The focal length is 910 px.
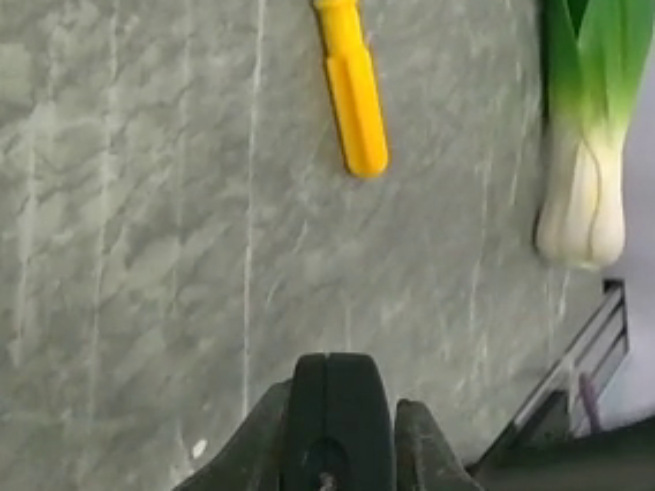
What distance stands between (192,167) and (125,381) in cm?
8.0

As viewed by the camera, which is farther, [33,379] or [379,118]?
[379,118]

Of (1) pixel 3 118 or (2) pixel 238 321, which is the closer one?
(1) pixel 3 118

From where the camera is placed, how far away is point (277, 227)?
0.374m

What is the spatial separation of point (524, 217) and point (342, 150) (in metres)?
0.232

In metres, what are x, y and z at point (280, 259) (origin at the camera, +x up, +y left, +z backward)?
(-0.006, 0.019, -0.375)

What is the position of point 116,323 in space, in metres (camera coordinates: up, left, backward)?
(-0.026, 0.069, -0.300)

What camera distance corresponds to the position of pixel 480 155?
54.6cm

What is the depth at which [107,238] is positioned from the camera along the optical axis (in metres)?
0.297

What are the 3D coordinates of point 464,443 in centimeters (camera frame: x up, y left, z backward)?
(-11.9, -8.3, -53.2)

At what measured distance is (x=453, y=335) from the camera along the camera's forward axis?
517mm

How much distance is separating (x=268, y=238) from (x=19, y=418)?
132 mm

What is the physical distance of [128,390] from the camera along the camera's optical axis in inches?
11.97

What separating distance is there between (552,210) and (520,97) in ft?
0.261

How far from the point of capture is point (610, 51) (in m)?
0.596

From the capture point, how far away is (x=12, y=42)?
0.268 metres

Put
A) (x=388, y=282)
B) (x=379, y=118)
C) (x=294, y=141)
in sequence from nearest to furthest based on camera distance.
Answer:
(x=294, y=141), (x=379, y=118), (x=388, y=282)

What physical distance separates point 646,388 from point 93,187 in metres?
0.678

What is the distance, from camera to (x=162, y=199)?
31.8 centimetres

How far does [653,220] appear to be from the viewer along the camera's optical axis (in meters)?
0.772

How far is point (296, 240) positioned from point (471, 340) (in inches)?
7.60

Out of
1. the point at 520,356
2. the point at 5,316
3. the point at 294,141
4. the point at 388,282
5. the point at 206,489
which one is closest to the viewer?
the point at 206,489

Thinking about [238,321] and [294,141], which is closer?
[238,321]
